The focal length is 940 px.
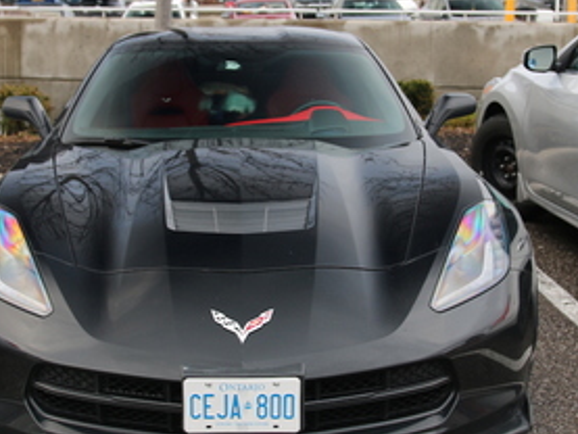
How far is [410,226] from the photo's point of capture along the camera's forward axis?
3031 millimetres

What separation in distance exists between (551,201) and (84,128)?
2.83 metres

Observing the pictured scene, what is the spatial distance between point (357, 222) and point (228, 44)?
1630 millimetres

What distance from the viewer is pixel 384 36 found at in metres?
10.8

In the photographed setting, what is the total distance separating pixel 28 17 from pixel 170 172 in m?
8.20

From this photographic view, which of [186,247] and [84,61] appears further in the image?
[84,61]

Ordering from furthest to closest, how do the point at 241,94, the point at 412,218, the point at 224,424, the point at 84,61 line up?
the point at 84,61
the point at 241,94
the point at 412,218
the point at 224,424

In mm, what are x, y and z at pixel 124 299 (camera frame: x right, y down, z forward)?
(-472, 234, 2715)

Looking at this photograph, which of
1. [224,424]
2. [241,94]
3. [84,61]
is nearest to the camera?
[224,424]

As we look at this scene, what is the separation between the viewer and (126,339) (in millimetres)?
2608

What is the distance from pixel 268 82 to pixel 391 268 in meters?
1.56

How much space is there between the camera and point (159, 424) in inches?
103

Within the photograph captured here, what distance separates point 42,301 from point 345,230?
0.94 meters

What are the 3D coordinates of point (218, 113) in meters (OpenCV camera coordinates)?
(-0.31, -0.45, 4.02)

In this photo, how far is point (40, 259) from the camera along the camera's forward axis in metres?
2.89

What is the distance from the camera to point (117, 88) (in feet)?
13.5

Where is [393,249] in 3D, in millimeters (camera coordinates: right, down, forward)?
(321, 97, 2922)

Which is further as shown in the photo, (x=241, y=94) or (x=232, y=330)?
(x=241, y=94)

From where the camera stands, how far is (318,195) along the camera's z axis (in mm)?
3173

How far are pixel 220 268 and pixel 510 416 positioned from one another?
0.97 m

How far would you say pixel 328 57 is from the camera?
14.2 feet

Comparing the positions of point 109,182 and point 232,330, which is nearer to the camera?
point 232,330

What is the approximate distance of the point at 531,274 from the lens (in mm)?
3100
